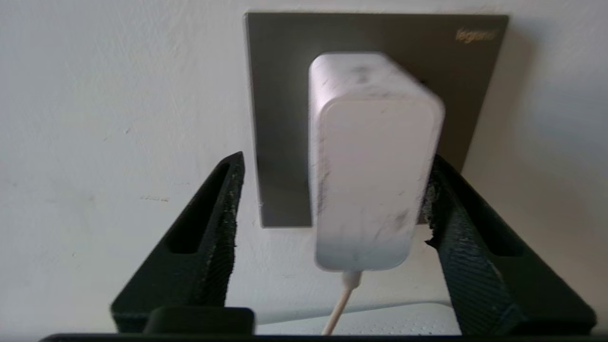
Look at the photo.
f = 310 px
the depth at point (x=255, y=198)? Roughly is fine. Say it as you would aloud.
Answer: fourteen centimetres
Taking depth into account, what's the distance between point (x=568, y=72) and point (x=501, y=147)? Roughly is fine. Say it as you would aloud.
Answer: four centimetres
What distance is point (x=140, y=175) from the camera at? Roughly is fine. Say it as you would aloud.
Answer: fourteen centimetres
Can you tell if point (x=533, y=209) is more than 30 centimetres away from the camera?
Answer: no
